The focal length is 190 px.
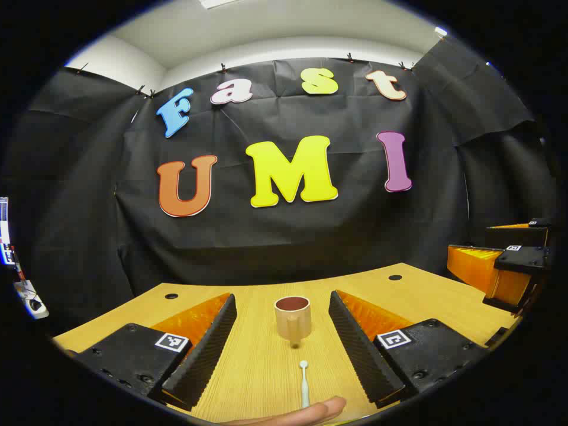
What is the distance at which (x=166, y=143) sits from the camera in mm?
729

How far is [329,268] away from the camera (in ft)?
2.284

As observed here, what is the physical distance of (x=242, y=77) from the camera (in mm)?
749

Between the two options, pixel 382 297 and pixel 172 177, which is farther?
pixel 172 177

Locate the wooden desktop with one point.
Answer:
[440, 301]

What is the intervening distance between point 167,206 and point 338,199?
0.702 meters

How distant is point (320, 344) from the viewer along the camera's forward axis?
0.947 feet

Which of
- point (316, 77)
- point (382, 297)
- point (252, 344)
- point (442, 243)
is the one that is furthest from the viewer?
point (316, 77)

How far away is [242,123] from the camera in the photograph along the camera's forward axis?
730mm

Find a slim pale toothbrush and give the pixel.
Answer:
(304,384)

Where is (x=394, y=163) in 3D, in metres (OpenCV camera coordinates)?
(0.459, -0.237, 0.669)

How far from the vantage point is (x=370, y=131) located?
69.3 cm

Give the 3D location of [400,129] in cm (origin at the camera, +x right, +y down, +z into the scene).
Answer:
(54.6, -45.0, 68.1)

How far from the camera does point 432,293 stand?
0.367 metres

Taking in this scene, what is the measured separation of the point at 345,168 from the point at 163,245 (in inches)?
32.67

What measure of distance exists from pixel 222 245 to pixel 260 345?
0.463 meters

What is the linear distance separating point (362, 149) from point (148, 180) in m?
0.952

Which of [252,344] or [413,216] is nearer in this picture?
[252,344]

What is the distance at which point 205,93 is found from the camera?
0.749 m
